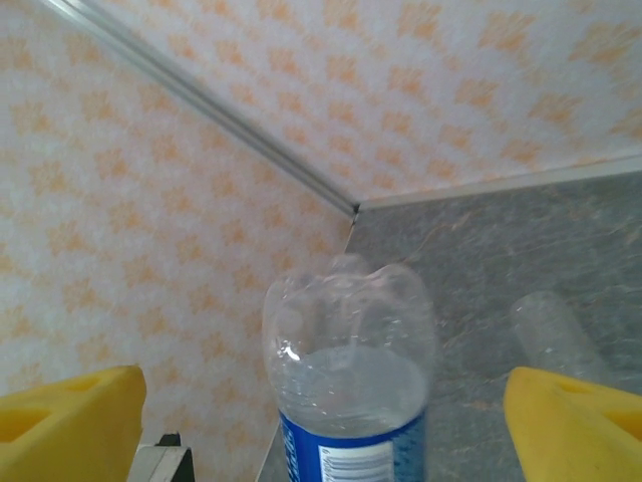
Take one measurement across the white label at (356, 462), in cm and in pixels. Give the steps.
Physical span ≈ 2.4 cm
Endpoints: (321, 463), (393, 461)
Span in pixels = √((393 - 321)² + (463 - 461)²) = 72 px
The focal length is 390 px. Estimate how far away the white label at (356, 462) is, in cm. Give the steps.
Distance = focal length · physical span / span in pixels = 390 · 2.4 / 72 = 13.0 cm
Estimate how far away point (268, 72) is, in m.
0.623
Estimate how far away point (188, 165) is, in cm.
72.7
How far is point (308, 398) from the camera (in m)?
0.129
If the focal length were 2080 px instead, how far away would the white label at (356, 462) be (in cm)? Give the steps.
Distance = focal length · physical span / span in pixels = 2080 · 2.4 / 72 = 69.3 cm
